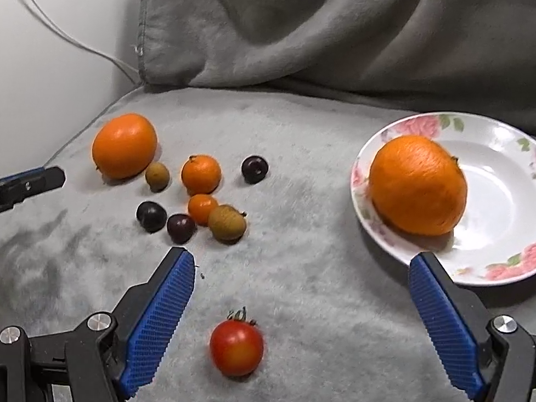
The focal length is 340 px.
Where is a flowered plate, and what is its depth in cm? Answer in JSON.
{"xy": [531, 197], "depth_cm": 22.4}
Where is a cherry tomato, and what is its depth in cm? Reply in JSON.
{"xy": [236, 347], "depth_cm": 16.2}
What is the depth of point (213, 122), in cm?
38.5
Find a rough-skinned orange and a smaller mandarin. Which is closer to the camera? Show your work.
Rough-skinned orange: pixel (417, 183), depth ~ 19.1 cm
Smaller mandarin: pixel (203, 208), depth ~ 26.2 cm
Compare the depths: 19.1 < 26.2
Answer: rough-skinned orange
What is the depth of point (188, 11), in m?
0.413
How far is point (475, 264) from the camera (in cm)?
19.1
